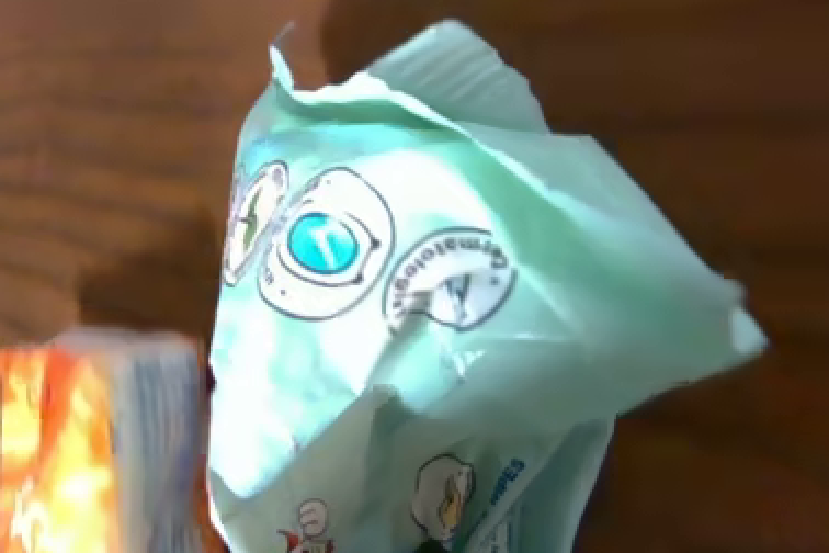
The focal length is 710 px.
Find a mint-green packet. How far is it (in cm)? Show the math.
Position in the image: (472, 299)
Edge pixels: (218, 387), (669, 387)
Span in the image = 669 - 218 = 451 px
Real span ≈ 4.8 cm
Depth = focal length × real span / span in the image = 710 × 4.8 / 451 = 7.6 cm
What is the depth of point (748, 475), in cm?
8.4
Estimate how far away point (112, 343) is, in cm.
12.8
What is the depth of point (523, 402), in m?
0.075
